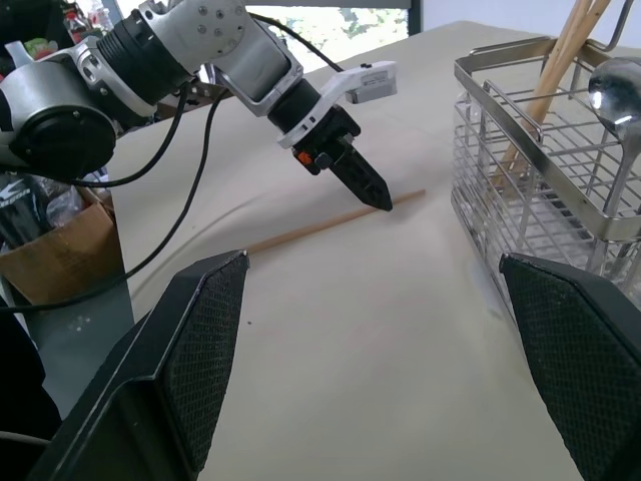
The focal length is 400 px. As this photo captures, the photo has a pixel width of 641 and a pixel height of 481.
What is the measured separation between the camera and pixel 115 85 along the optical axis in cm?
27.6

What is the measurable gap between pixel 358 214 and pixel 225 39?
19.2 cm

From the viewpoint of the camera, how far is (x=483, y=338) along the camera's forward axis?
10.47 inches

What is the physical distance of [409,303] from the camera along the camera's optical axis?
29.9 centimetres

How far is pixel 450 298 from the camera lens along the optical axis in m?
0.296

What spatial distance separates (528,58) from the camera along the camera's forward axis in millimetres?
279

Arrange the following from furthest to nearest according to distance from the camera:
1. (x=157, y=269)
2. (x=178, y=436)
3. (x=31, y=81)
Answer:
(x=157, y=269) > (x=31, y=81) > (x=178, y=436)

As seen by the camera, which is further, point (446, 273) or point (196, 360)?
point (446, 273)

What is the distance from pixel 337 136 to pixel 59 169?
21.8 cm

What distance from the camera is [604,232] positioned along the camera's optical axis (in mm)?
154

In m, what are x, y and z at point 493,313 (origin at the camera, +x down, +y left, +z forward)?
(0.052, -0.127, 0.280)

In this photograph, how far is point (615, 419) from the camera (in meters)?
0.060

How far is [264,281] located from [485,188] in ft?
0.628

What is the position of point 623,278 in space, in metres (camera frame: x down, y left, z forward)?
(0.018, -0.144, 0.182)

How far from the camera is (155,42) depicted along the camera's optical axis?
10.48 inches

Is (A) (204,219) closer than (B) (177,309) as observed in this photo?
No

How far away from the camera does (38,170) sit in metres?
0.280

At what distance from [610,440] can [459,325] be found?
224 millimetres

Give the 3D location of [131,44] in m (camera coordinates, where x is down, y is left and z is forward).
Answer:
(-0.135, 0.126, 0.267)

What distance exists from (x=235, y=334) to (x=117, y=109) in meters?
0.262

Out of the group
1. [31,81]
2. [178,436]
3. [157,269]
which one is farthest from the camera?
[157,269]

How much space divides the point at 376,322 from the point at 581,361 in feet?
0.739

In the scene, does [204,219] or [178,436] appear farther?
[204,219]
